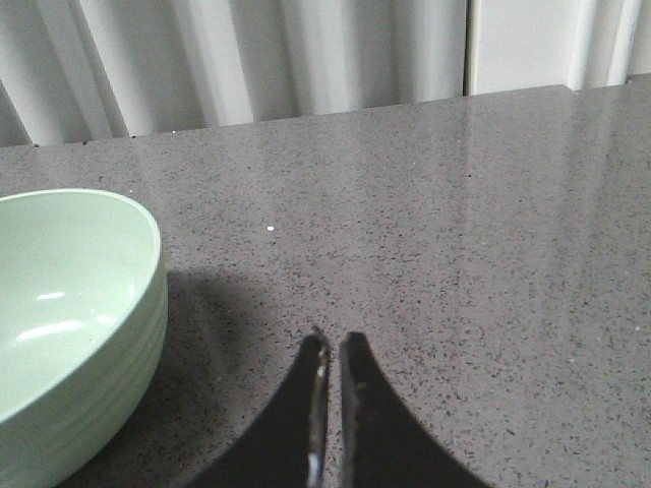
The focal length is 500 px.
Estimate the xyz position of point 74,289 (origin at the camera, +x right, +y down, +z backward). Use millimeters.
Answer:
(-170, 37, -335)

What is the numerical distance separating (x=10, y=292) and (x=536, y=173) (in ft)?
1.386

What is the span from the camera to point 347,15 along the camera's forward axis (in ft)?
1.872

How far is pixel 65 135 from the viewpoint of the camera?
0.658 meters

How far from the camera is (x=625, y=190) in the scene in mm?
412

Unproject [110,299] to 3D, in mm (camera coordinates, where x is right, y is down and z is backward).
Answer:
(-144, 43, -329)

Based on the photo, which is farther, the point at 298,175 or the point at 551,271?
the point at 298,175

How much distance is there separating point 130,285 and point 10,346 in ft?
0.283

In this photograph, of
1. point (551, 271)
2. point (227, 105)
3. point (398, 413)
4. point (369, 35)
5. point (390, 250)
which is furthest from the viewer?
point (227, 105)

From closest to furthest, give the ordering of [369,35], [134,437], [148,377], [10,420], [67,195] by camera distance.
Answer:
[10,420] → [148,377] → [134,437] → [67,195] → [369,35]

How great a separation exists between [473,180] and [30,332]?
0.367 meters

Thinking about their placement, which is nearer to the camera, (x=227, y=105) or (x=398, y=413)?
(x=398, y=413)

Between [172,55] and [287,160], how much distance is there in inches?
8.56

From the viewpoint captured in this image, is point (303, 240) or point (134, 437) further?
point (303, 240)

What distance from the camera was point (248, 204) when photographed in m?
0.465

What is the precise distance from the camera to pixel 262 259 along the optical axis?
0.393 meters

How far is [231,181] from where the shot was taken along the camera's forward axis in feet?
1.663

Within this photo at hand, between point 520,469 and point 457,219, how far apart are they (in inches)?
8.31

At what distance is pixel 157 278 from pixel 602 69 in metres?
0.577

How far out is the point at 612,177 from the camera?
0.429 m

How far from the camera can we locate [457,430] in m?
0.255

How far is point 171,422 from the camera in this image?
0.279 metres

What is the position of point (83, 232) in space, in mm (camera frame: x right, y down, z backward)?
(-158, -1, -323)
